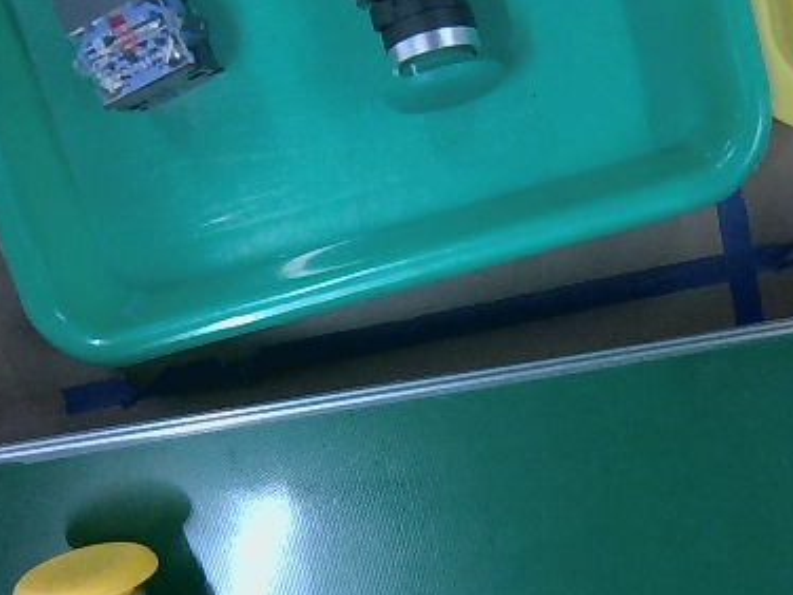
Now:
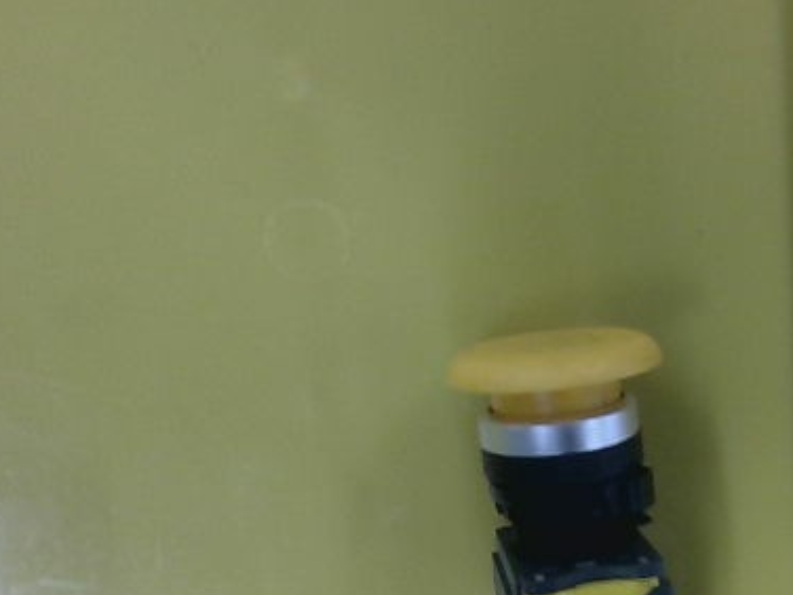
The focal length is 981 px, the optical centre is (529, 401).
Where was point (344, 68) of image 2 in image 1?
out of view
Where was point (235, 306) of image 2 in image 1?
out of view
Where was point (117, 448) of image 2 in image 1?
out of view
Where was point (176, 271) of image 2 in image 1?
out of view
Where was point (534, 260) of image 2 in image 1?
out of view
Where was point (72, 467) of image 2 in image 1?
out of view
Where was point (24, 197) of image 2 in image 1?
out of view
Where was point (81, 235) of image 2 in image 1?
out of view
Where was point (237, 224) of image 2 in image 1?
out of view
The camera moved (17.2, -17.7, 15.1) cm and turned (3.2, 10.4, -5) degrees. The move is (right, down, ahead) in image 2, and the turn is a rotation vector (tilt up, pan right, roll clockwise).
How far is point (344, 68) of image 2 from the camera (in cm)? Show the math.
Same point in image 1: out of view, so can't triangulate
Estimated depth ~ 18.0 cm
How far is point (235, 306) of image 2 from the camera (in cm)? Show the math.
Same point in image 1: out of view, so can't triangulate
Estimated depth ~ 18.5 cm
